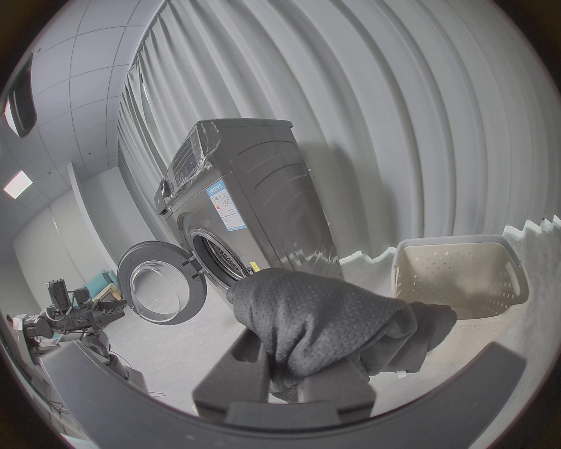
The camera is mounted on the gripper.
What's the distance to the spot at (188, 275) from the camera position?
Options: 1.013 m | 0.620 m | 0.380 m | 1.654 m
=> 0.620 m
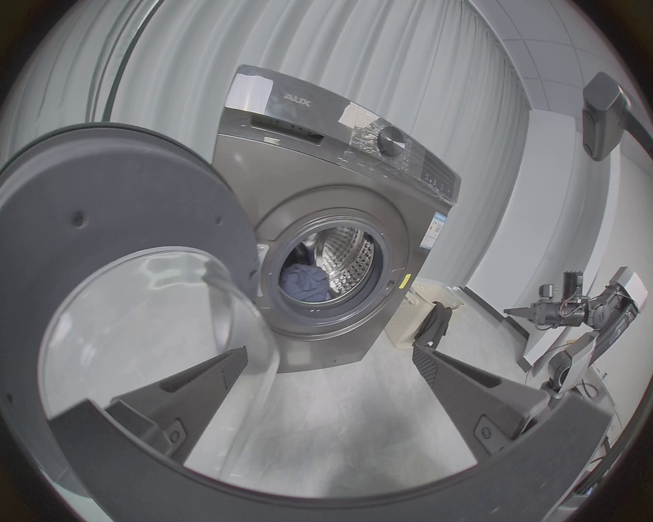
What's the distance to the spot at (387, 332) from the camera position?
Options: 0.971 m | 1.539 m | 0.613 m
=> 0.971 m
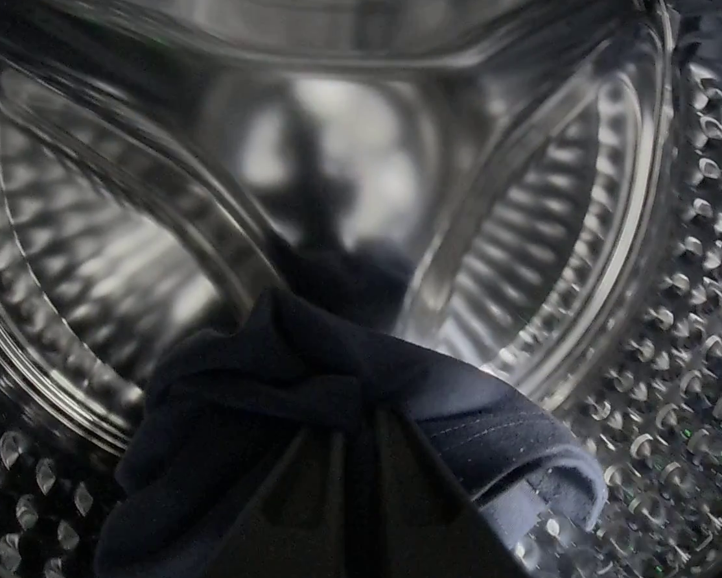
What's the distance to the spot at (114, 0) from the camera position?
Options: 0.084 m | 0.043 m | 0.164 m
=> 0.084 m
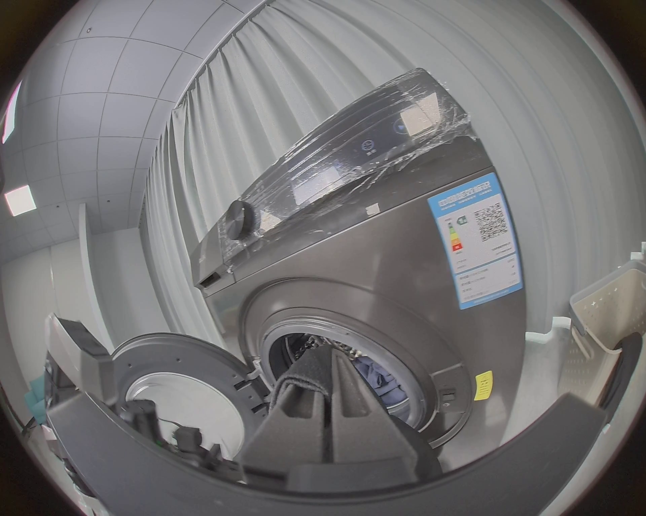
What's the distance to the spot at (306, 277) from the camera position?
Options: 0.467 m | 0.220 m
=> 0.220 m
